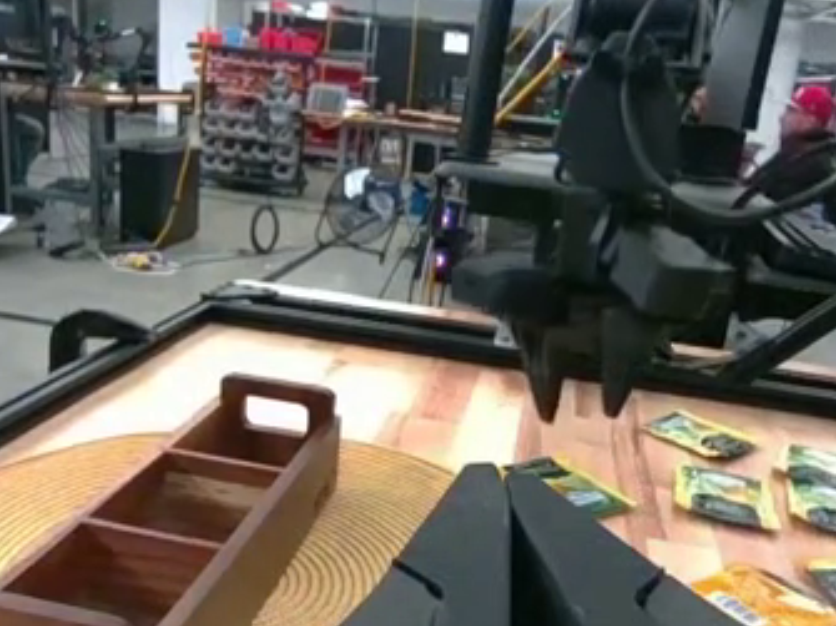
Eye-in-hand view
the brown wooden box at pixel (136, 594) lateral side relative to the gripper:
left
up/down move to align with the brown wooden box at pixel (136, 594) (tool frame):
16.5 cm down
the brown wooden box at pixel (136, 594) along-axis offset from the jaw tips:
20.7 cm
